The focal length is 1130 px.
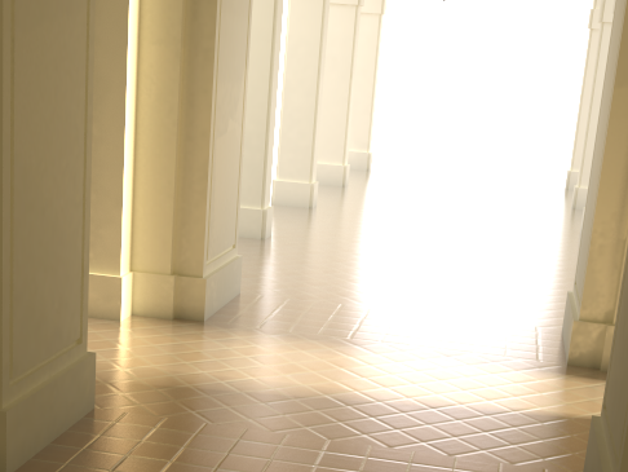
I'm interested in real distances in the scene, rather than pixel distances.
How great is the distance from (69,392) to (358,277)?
22.2 ft

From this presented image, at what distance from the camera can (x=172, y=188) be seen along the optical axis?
10908 mm

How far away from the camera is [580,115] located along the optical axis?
1043 inches

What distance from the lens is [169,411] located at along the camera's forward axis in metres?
8.22

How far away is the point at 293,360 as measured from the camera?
32.6 feet

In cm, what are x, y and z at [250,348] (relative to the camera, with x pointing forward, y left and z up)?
(1020, 58, -102)

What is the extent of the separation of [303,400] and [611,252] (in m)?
3.40

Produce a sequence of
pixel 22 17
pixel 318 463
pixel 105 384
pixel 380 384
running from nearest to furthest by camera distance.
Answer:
1. pixel 22 17
2. pixel 318 463
3. pixel 105 384
4. pixel 380 384

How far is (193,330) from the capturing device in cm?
1070

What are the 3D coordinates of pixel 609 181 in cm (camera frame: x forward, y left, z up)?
(1029, -263, 47)

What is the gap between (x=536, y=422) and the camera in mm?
8675

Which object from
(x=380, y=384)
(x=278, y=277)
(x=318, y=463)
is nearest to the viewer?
(x=318, y=463)

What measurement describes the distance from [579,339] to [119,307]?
4.33m

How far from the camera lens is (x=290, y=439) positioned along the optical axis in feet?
25.7

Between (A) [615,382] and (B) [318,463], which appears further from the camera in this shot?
(B) [318,463]

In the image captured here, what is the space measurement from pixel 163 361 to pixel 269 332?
5.09 feet

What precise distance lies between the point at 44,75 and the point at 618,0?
619cm

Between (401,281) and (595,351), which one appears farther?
(401,281)

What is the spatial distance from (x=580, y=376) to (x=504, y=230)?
29.9 feet

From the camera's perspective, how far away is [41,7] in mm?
6851

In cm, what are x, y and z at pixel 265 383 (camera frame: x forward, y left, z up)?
(914, 39, -120)

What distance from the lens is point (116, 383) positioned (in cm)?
881

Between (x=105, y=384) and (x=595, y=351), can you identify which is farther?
(x=595, y=351)
